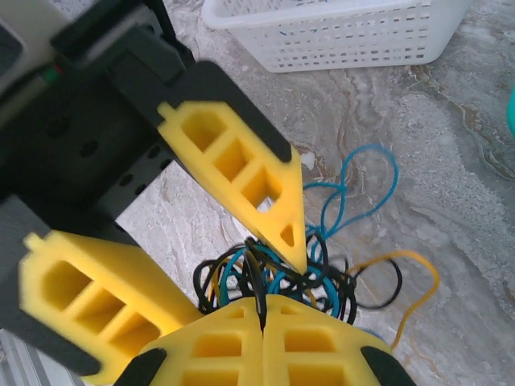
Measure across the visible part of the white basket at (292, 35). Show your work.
Actual size ≈ 20.5 cm
Edges: (233, 36), (451, 36)
Size in the image = 451 − 233 = 218 px
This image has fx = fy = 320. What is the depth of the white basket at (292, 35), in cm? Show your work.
Depth = focal length × actual size ÷ size in the image = 320 × 20.5 ÷ 218 = 30.1 cm
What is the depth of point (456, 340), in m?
0.21
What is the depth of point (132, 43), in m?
0.09
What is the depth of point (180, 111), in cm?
8.8
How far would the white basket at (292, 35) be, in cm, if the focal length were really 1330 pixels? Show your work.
Depth = focal length × actual size ÷ size in the image = 1330 × 20.5 ÷ 218 = 125.1 cm
